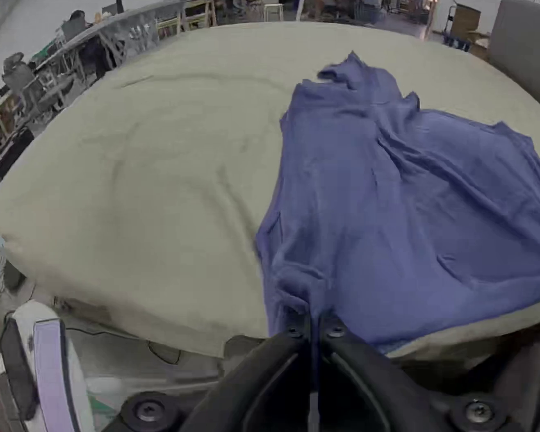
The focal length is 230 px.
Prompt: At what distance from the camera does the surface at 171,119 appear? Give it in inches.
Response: 14.6 inches

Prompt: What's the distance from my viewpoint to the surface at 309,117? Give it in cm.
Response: 31.1 centimetres

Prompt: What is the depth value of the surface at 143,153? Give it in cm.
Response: 32.1 centimetres

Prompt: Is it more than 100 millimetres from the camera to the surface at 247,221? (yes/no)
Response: yes

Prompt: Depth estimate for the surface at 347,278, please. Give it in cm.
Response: 17.9 centimetres

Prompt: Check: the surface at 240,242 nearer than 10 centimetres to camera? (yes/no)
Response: no

